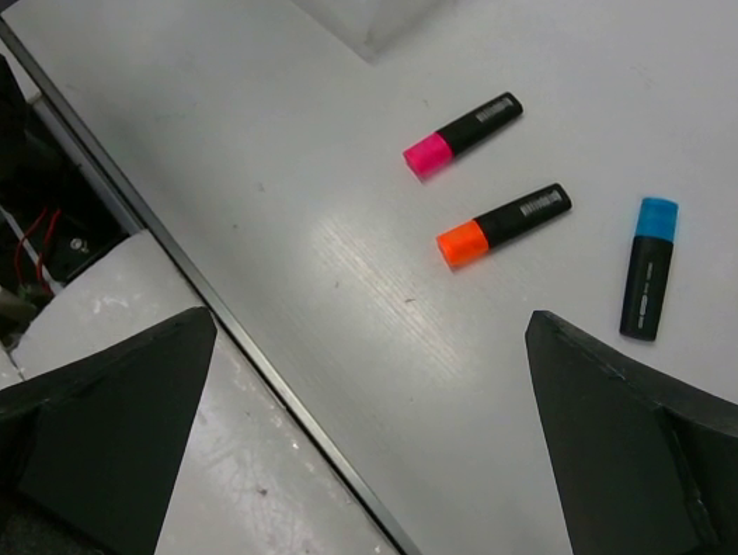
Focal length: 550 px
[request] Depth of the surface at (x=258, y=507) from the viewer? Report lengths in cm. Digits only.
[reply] 38.2
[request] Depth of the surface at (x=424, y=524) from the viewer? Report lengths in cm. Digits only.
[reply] 36.5
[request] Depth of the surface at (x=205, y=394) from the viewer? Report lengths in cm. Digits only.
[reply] 41.4
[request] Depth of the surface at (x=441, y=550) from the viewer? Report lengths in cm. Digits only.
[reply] 35.9
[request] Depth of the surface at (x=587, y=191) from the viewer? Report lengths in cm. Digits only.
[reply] 42.0
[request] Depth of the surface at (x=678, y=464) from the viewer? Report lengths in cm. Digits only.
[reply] 7.1
